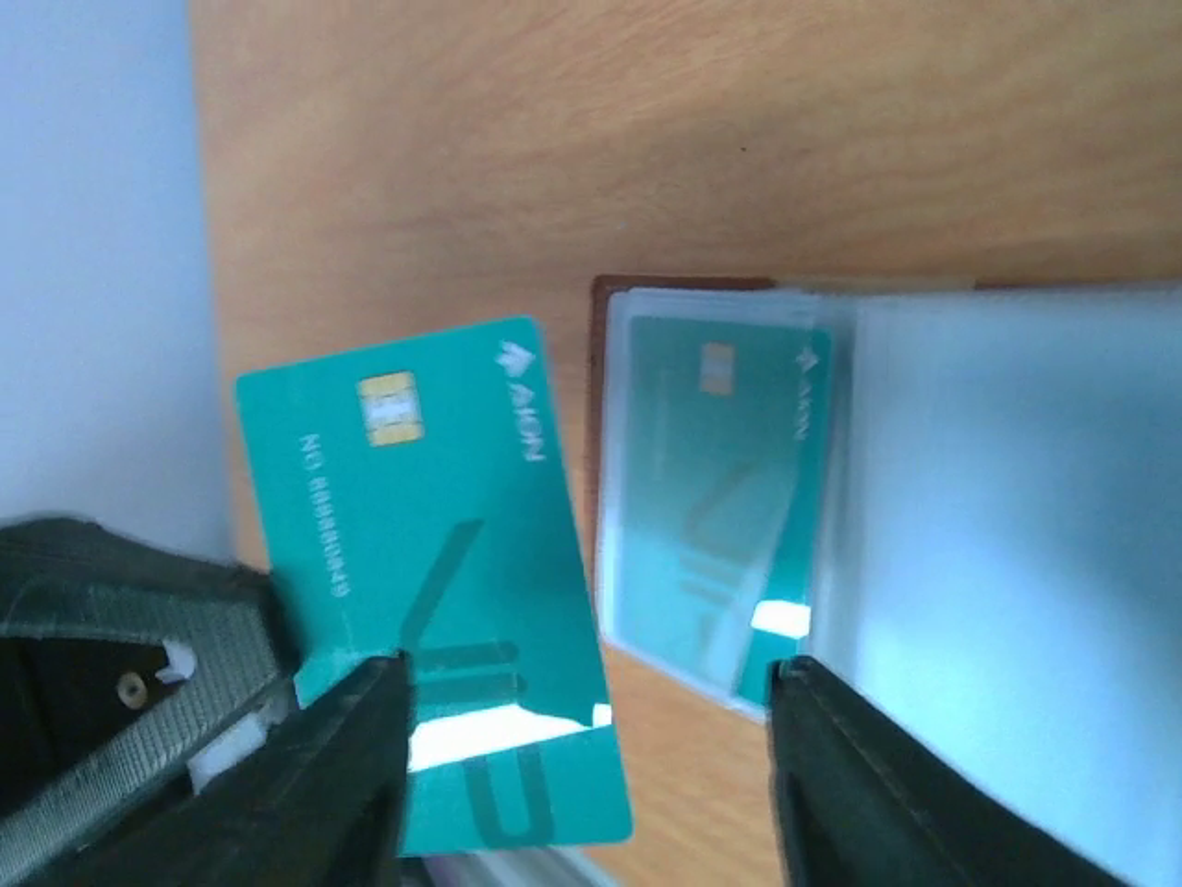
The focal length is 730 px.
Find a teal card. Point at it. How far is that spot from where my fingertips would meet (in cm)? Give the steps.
Where the fingertips would meet: pixel (590, 695), depth: about 9.5 cm
Teal card: pixel (409, 472), depth: about 11.2 cm
Forward = object depth - fingertip depth = 11.2 - 9.5 = 1.7 cm
Right of the fingertips: about -2.8 cm
Down from the fingertips: about -2.9 cm
Straight-line distance = sqrt(forward^2 + right^2 + down^2) = sqrt(1.7^2 + (-2.8)^2 + (-2.9)^2) = 4.4 cm
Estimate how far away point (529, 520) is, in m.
0.11
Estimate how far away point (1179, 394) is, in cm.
9.0
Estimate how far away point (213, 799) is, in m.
0.06
